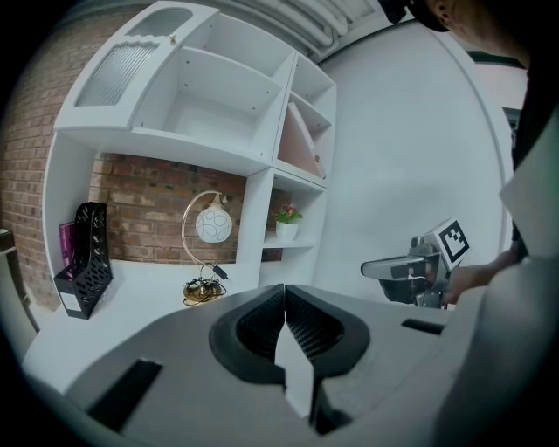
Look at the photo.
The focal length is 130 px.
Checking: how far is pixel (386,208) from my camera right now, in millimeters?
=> 492 mm or so.
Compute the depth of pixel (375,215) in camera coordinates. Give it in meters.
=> Estimated at 0.531 m.
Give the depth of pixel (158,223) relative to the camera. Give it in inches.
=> Its depth is about 18.1 in.
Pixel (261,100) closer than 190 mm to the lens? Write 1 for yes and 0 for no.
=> 0
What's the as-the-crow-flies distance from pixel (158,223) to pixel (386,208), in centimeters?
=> approx 101.1 cm
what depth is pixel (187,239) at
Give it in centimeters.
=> Close to 54.1 cm.
